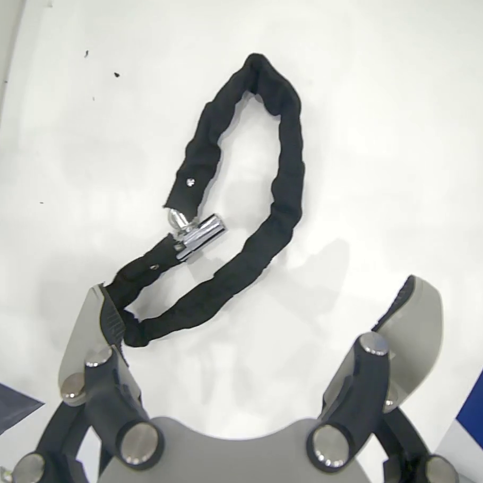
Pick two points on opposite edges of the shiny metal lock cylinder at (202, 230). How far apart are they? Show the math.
Physical size: about 4.6 cm
Edge pixels: (172, 236), (224, 226)
Size in pixels = sqrt((224 - 172)^2 + (236 - 226)^2) = 53 px
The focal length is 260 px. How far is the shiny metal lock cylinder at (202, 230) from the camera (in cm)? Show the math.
Depth = focal length * physical size / size in pixels = 260 * 4.6 / 53 = 22.6 cm
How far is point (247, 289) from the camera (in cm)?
23.3
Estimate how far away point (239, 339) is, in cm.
24.2
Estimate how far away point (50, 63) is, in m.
0.221
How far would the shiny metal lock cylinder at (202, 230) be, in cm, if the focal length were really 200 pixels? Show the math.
Depth = focal length * physical size / size in pixels = 200 * 4.6 / 53 = 17.4 cm
